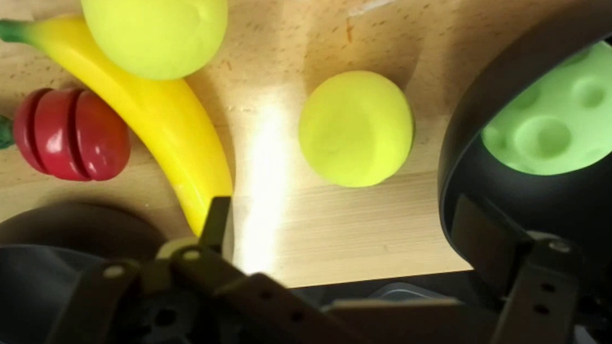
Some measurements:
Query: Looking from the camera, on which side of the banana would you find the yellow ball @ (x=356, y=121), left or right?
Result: right
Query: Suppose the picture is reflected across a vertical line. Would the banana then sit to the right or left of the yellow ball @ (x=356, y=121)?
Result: right
